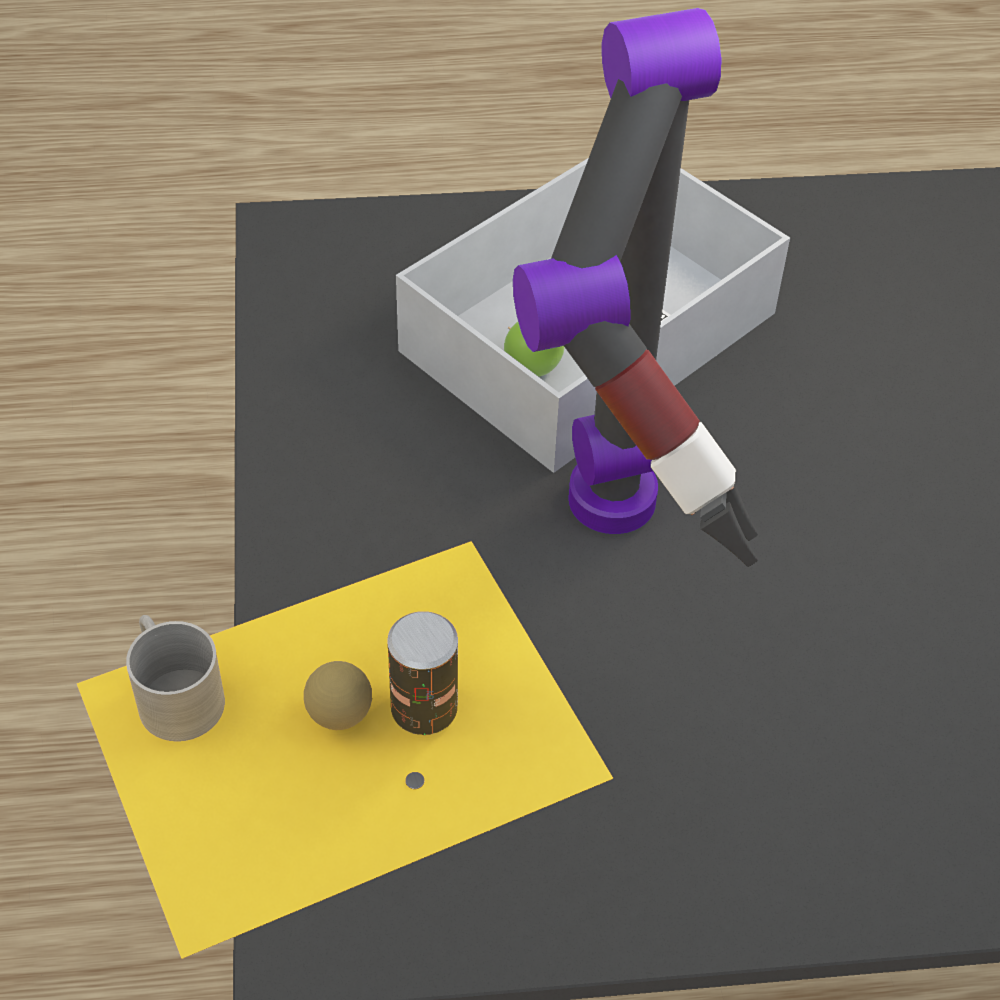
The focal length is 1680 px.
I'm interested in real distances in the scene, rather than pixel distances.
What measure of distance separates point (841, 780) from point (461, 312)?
2.432 ft

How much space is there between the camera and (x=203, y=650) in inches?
64.64

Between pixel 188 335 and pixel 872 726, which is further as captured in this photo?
pixel 188 335

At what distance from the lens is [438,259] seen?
1924 millimetres

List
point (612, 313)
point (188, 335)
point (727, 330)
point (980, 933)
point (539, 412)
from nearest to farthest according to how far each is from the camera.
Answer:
point (612, 313), point (980, 933), point (539, 412), point (727, 330), point (188, 335)

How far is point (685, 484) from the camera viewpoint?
4.623ft

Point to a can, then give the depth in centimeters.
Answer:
(423, 672), 155.4 centimeters

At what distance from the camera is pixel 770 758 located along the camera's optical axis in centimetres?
163.4

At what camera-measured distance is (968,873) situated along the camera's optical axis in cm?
155.9

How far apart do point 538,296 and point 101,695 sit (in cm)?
63.5

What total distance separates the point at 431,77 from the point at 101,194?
0.808 metres

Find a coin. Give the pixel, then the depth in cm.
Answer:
(414, 780), 160.7 cm

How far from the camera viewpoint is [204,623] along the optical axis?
9.273 feet

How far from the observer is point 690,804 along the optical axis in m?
1.600

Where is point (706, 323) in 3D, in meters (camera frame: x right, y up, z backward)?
(0.237, 0.202, -1.923)

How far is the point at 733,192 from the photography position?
2186 millimetres

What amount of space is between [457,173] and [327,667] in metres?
2.171

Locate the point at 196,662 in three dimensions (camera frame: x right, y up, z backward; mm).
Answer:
(-302, -161, -1668)
